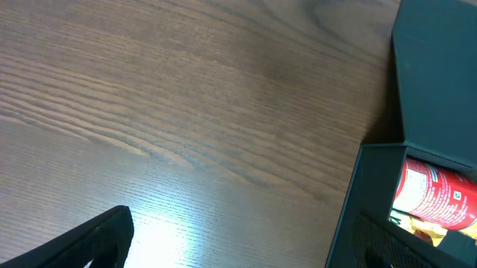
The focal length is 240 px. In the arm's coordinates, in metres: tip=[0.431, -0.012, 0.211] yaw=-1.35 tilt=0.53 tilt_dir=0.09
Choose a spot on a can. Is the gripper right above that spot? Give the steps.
Can: pixel (436, 192)
Where the gripper would land: (226, 172)
Gap right in the image ≈ 0.221 m
Gap up in the image ≈ -0.015 m
Image right, in the arm's axes = (cos(yaw), sin(yaw)) = (cos(-1.35), sin(-1.35)) = (0.219, -0.976)
Image up, in the arm's axes = (-sin(yaw), cos(yaw)) = (0.976, 0.219)
Move = gap right × image right + gap up × image up = 0.221 × (0.219, -0.976) + (-0.015) × (0.976, 0.219) = (0.034, -0.219) m
New position = tip + move = (0.431, -0.012) + (0.034, -0.219) = (0.465, -0.231) m
Length of the move = √(0.034² + (-0.219)²) = 0.222 m
Lined up (within 0.02 m)? 0.222 ≥ 0.02, so no
